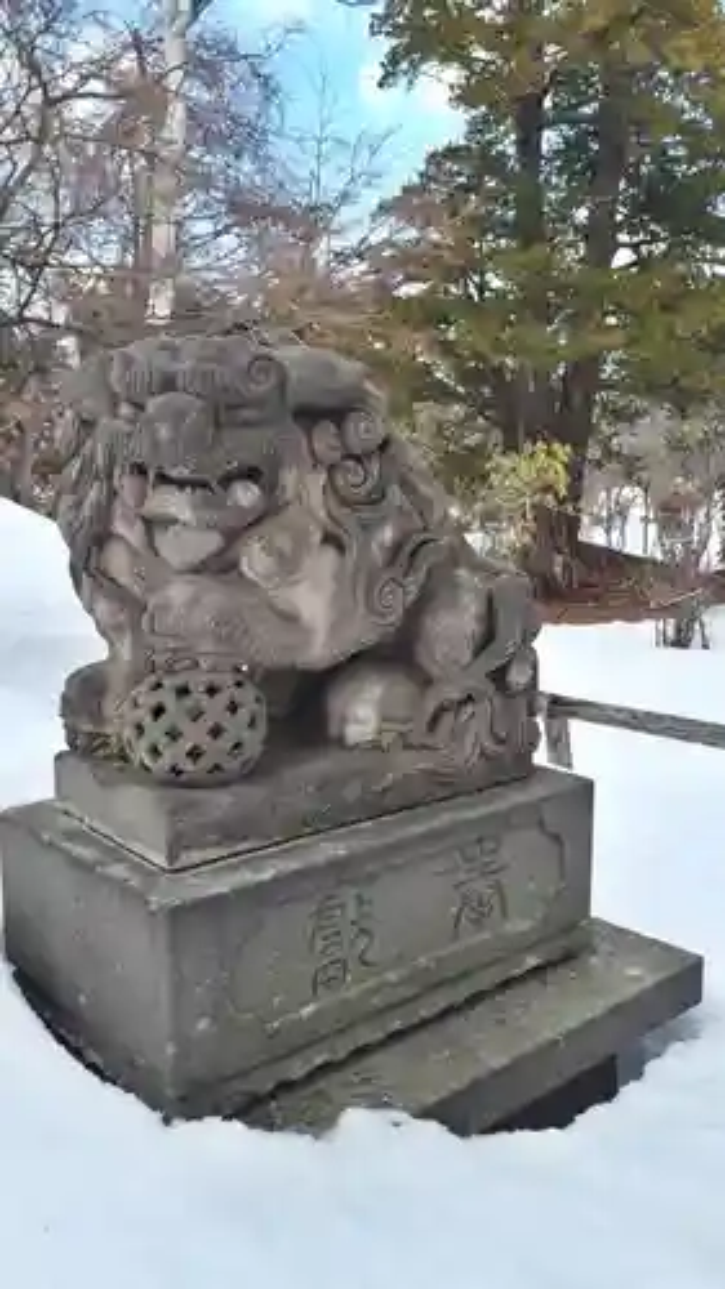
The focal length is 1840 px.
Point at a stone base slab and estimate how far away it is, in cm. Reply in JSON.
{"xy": [261, 800], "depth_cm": 309.6}
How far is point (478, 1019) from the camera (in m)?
3.335
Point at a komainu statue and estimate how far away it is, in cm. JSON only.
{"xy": [274, 573], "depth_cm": 310.5}
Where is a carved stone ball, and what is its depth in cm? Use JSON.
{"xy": [194, 725], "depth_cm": 301.9}
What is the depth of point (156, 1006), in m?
2.950
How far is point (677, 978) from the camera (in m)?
3.569
